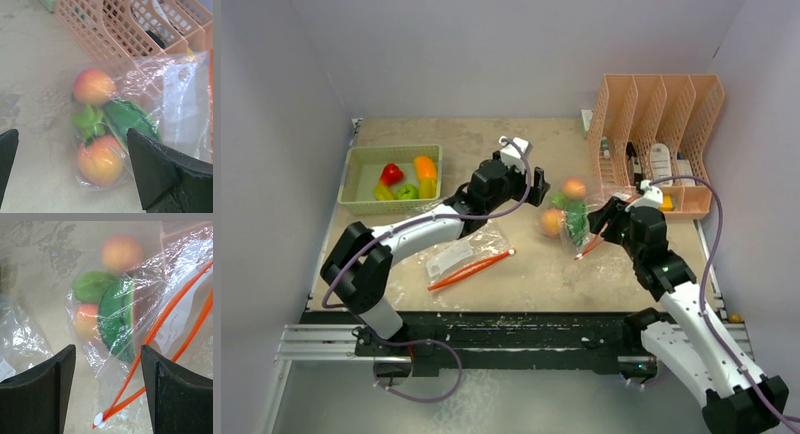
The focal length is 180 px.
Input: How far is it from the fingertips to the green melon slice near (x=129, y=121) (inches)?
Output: 7 inches
